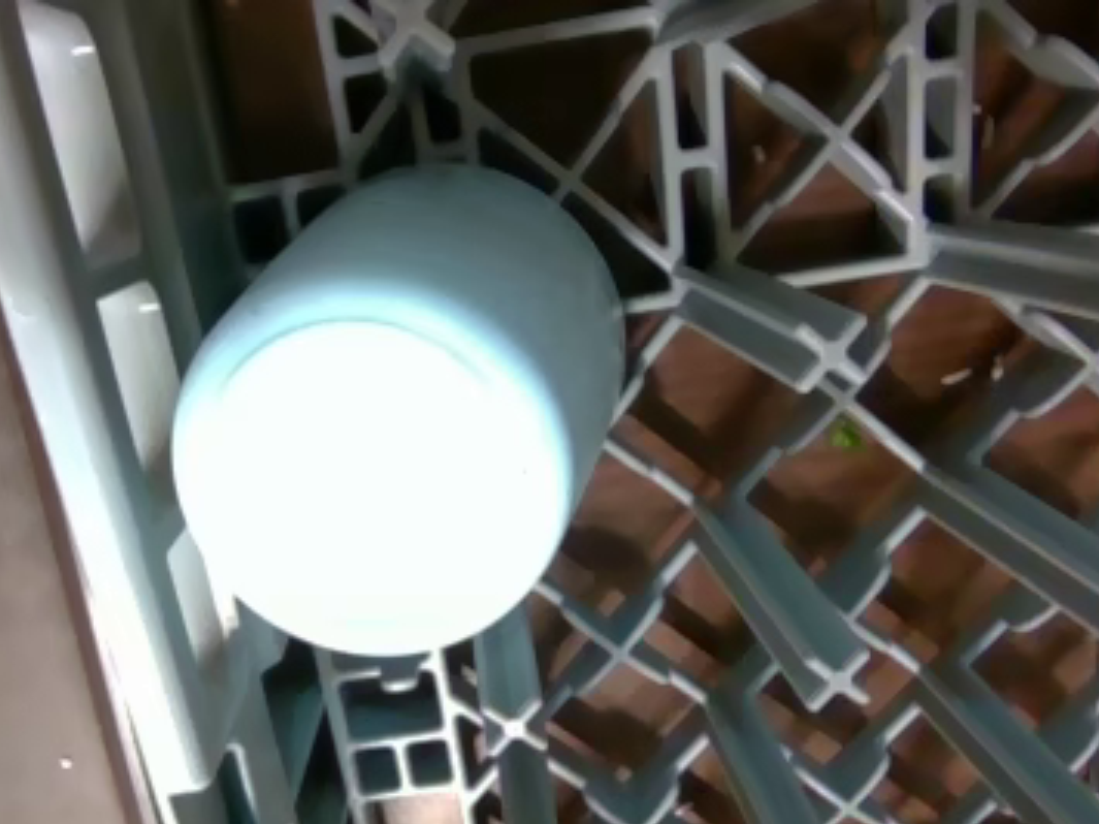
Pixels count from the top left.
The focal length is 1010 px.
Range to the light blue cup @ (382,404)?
13 centimeters
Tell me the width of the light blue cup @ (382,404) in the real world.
5 centimeters
